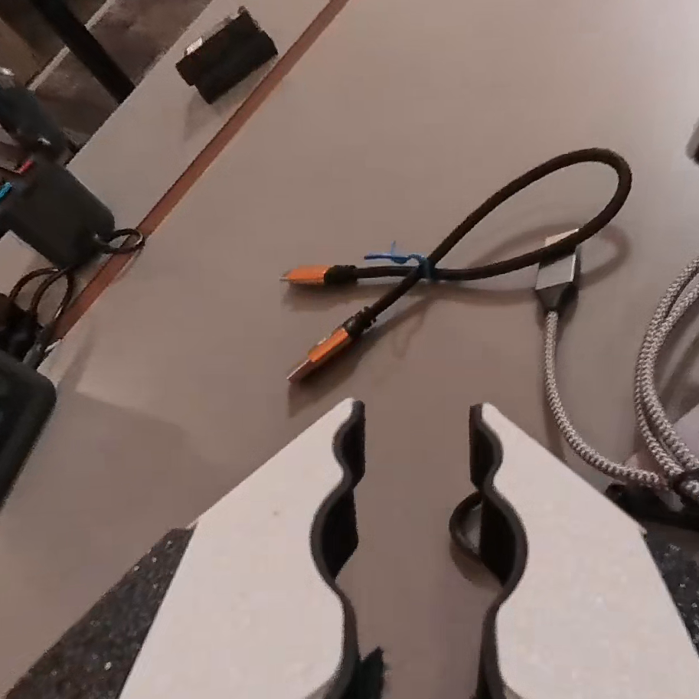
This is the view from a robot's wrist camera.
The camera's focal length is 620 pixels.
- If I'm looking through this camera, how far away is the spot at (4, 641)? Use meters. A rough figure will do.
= 0.26
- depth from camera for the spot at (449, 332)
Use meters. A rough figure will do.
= 0.23
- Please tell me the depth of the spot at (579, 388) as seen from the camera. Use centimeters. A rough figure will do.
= 19
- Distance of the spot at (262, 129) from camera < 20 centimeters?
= No.
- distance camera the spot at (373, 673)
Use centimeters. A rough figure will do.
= 17
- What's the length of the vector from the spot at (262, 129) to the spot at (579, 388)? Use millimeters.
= 279
